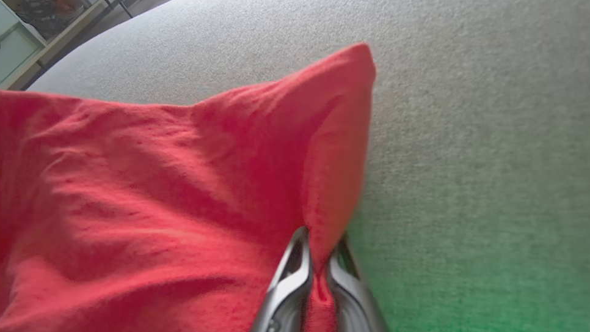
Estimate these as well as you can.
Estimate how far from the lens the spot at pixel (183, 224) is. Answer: 11.1 cm
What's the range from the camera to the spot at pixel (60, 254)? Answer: 11.2 cm
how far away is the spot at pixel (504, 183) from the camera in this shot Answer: 8.9 cm
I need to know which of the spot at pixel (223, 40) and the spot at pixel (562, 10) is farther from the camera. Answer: The spot at pixel (223, 40)
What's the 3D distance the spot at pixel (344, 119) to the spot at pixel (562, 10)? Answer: 10.3 cm
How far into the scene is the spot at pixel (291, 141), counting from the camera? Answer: 10.9 cm
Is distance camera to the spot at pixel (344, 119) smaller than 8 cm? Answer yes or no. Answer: No
